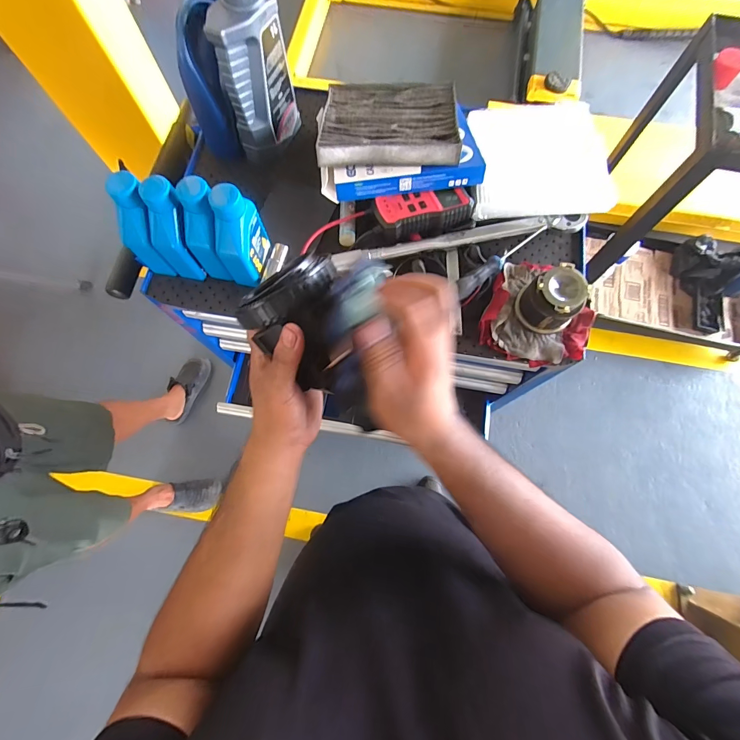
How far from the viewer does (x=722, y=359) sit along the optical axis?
1571 millimetres

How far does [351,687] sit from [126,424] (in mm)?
1441

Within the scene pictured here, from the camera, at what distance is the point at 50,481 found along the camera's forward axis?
814 mm

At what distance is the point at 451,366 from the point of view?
1.028 ft

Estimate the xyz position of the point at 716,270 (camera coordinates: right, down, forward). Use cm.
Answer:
(146.4, -42.1, 155.0)

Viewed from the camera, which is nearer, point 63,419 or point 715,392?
point 63,419

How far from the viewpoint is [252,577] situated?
1.083ft

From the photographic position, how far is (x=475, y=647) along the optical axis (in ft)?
0.762

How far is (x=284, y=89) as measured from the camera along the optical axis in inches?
23.78

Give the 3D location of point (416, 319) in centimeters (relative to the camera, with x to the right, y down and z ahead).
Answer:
(3.4, -3.8, 27.1)

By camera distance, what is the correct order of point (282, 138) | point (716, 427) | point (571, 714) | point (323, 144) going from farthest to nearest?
1. point (716, 427)
2. point (282, 138)
3. point (323, 144)
4. point (571, 714)

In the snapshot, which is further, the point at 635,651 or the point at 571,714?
the point at 635,651

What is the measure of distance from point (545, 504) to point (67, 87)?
1.451 m

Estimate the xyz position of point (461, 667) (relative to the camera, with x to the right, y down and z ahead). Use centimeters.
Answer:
(5.6, 18.2, 22.1)

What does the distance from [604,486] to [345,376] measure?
151.2 cm

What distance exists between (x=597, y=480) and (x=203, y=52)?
5.470 feet

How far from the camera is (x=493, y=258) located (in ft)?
1.773

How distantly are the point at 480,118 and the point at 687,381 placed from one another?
4.982 ft

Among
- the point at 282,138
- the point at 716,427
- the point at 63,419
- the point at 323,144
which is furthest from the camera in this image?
the point at 716,427

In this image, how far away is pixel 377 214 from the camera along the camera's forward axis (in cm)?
56.4

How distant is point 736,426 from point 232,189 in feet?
6.644

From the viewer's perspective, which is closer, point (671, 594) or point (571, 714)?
point (571, 714)

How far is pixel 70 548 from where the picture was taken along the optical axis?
786 millimetres
